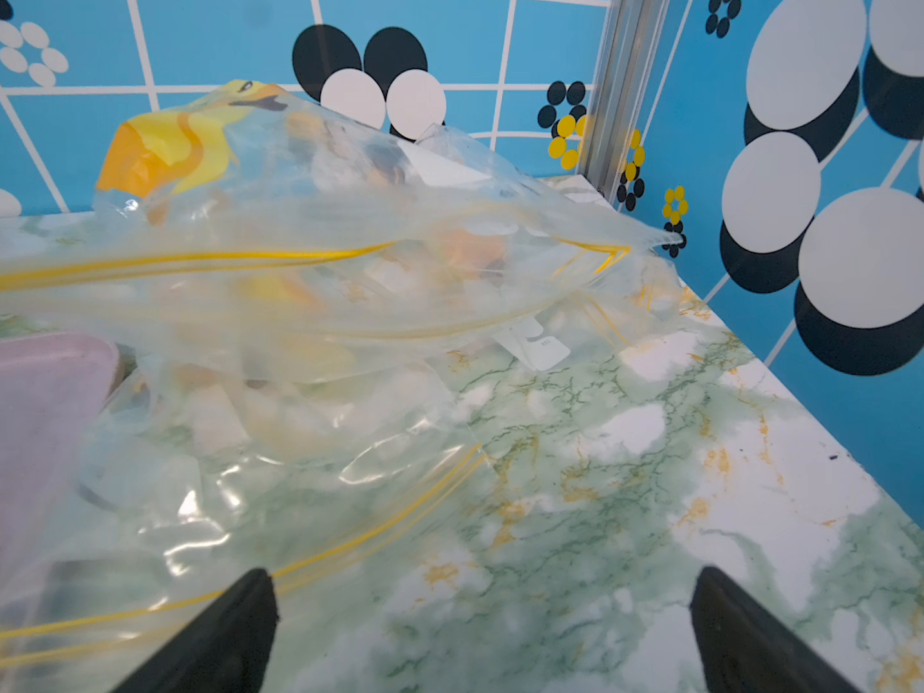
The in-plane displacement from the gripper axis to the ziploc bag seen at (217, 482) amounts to 11 centimetres left and 5 centimetres down.
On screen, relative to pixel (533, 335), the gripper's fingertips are lower.
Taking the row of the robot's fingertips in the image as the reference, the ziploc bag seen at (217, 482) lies above it.
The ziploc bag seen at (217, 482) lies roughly 15 centimetres from the fingertips.
